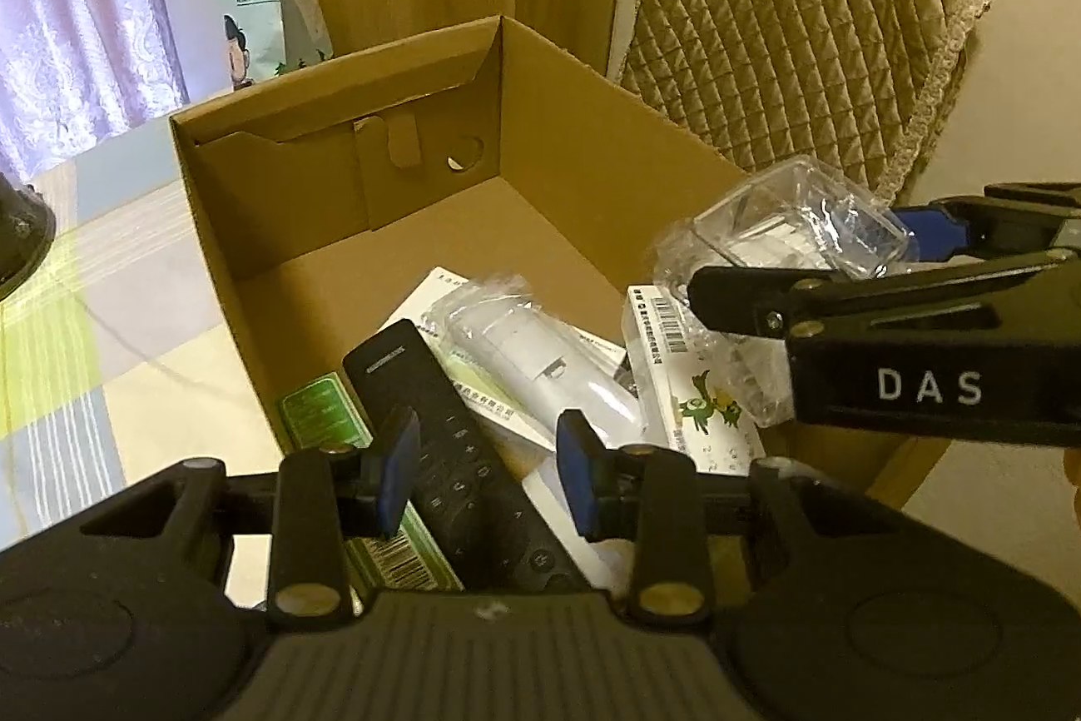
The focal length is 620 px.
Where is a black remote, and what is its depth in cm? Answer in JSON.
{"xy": [456, 448], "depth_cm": 23.9}
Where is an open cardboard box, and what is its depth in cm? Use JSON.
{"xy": [306, 206], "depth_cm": 36.9}
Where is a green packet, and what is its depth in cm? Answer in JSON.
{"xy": [323, 415], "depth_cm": 24.9}
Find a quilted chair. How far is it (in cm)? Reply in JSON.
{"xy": [797, 32], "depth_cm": 57.8}
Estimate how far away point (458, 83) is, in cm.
36.8
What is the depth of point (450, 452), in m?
0.238
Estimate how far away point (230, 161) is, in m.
0.319
